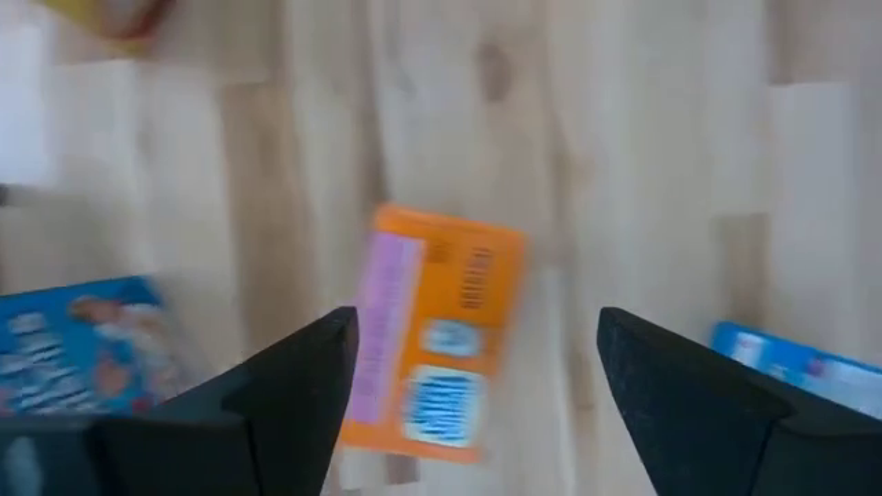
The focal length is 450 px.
The side offset from the fingertips to the box located at (828, 374) works out to 15 centimetres to the right.
Along the tool axis, the box located at (828, 374) sits beyond the tool tip by 6 centimetres.
